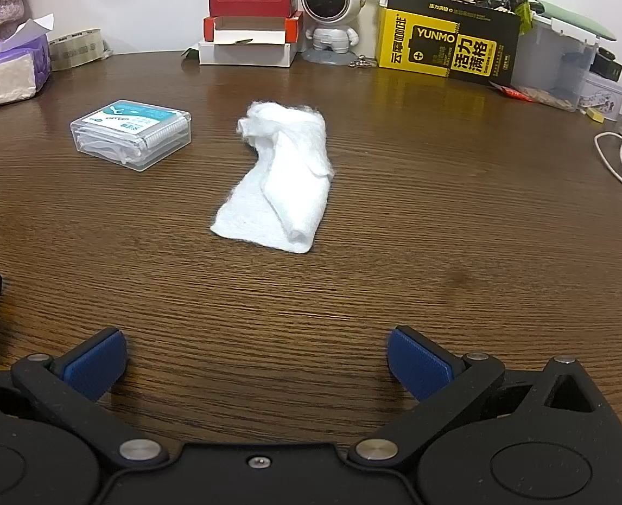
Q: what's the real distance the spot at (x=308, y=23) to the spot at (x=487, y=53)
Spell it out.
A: Ten inches.
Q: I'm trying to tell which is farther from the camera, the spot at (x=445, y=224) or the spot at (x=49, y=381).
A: The spot at (x=445, y=224).
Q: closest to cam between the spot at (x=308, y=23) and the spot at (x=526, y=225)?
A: The spot at (x=526, y=225).
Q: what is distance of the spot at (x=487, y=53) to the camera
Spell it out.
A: Eighteen inches.
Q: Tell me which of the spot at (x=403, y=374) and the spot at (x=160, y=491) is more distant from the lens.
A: The spot at (x=403, y=374).
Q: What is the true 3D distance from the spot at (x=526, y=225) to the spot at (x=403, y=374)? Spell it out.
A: Seven inches.
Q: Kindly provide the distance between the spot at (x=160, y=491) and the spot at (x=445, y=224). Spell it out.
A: Eight inches.
